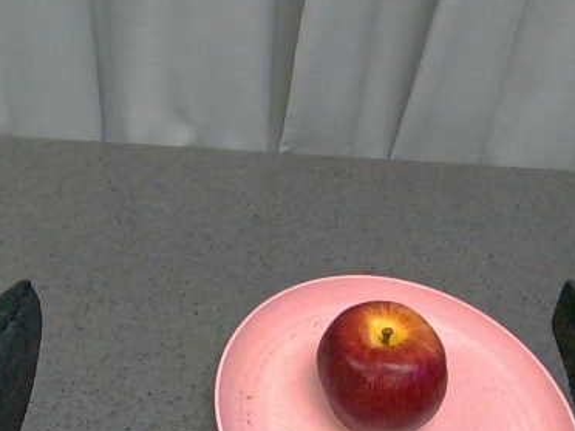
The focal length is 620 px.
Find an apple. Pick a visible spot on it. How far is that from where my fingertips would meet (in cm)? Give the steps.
Where the fingertips would meet: at (296, 300), depth ≈ 10.2 cm
Apple: at (381, 356), depth ≈ 35.7 cm
Forward = object depth - fingertip depth = 35.7 - 10.2 = 25.5 cm
Right of the fingertips ≈ 7.5 cm
Down from the fingertips ≈ 7.9 cm
Total distance = √(forward² + right² + down²) = √(25.5² + 7.5² + 7.9²) = 27.7 cm
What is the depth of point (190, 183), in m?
0.639
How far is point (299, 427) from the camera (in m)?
0.394
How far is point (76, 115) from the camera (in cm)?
68.5
